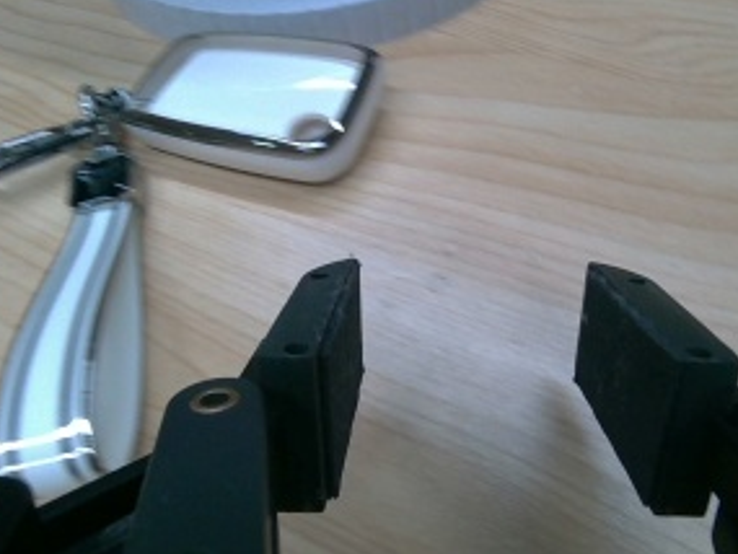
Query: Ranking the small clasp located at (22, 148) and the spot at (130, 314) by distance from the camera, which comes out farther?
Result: the small clasp located at (22, 148)
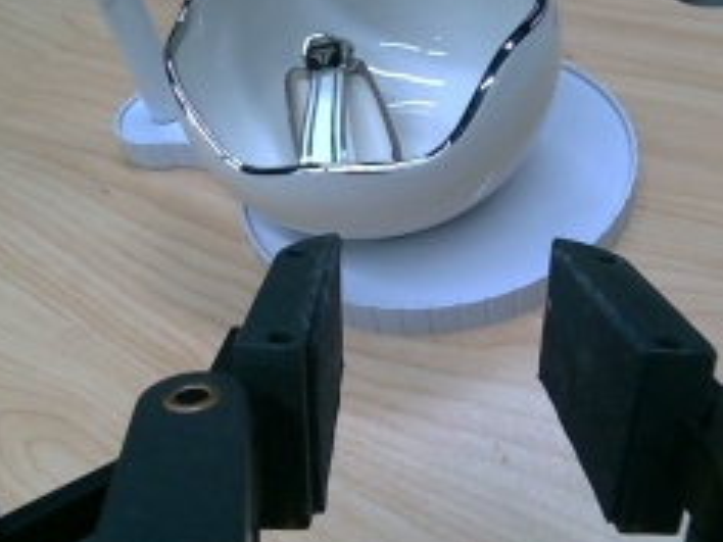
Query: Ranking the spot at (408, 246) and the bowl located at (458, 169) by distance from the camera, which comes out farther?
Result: the spot at (408, 246)
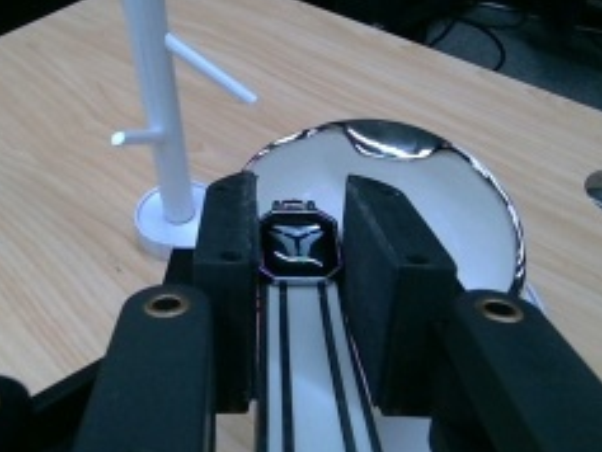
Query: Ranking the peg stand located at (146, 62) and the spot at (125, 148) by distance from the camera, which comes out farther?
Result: the spot at (125, 148)
